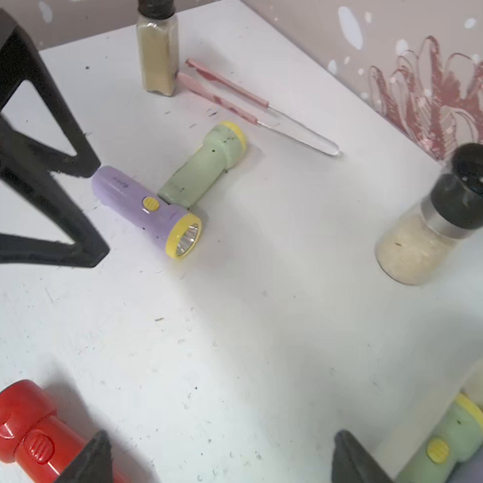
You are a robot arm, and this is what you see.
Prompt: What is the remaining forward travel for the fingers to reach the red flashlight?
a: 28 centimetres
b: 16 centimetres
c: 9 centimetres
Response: c

